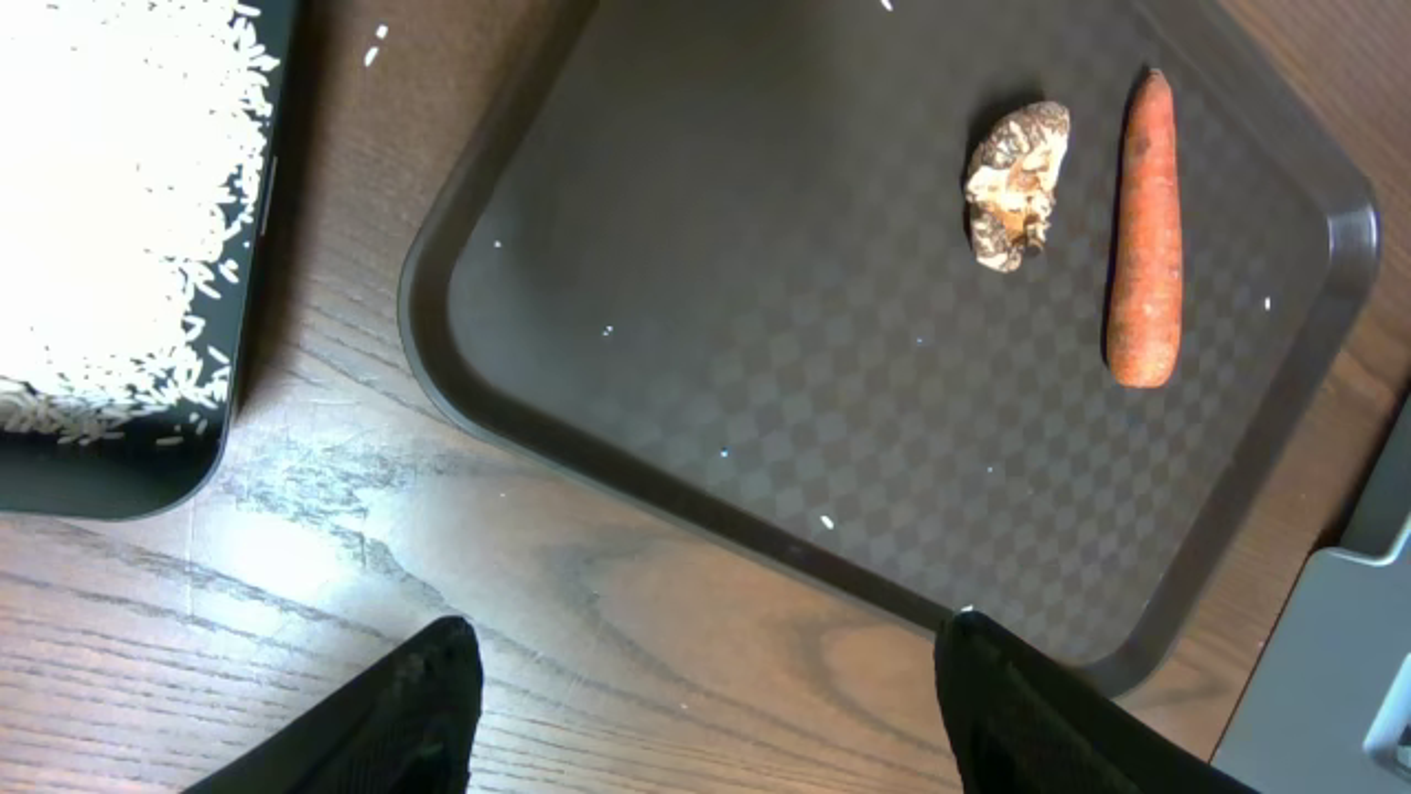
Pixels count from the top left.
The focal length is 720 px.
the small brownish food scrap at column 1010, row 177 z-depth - 11 inches
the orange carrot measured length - 5 inches
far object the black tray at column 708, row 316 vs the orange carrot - the orange carrot
